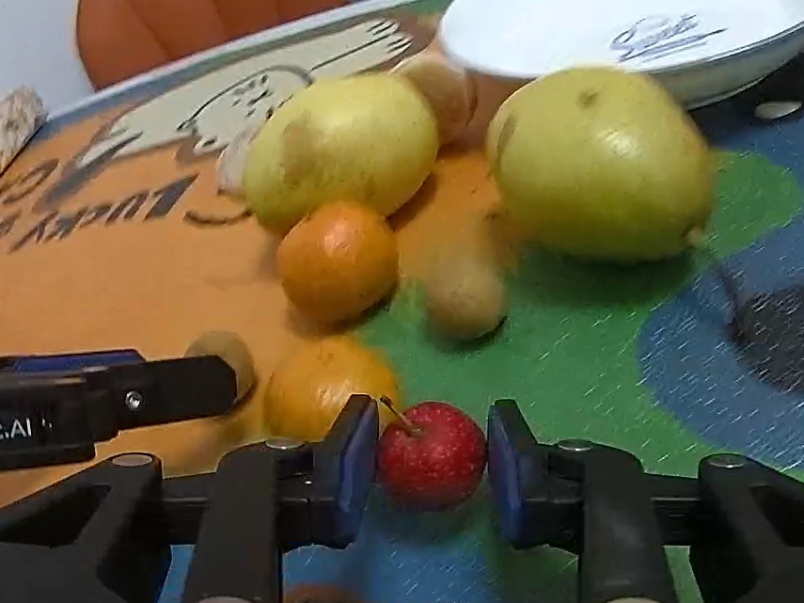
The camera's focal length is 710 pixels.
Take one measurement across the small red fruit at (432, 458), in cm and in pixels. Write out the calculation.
Physical span: about 2.2 cm
Endpoints: (432, 402), (432, 508)
Span in pixels = 508 - 402 = 106 px
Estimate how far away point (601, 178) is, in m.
0.193
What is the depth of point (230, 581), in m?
0.063
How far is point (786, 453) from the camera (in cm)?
15.4
